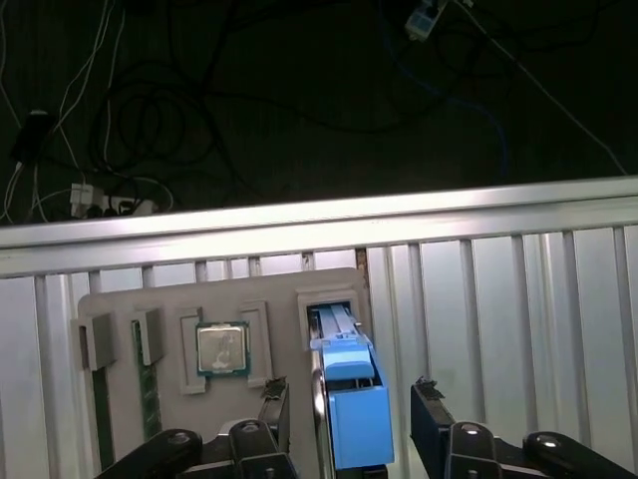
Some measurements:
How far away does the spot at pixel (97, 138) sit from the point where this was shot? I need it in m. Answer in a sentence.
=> The estimated depth of the spot at pixel (97, 138) from the camera is 1.104 metres.
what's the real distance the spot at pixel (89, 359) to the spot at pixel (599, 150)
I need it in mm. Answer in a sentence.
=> Taking depth into account, the spot at pixel (89, 359) and the spot at pixel (599, 150) are 1350 millimetres apart.
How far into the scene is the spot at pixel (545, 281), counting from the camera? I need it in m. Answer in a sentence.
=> The spot at pixel (545, 281) has a depth from the camera of 0.296 metres.
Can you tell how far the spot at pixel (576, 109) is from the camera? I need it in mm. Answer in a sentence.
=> The distance from the camera to the spot at pixel (576, 109) is 1130 millimetres.
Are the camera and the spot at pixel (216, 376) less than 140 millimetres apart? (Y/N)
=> N.
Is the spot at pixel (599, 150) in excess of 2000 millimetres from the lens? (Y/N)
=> N.
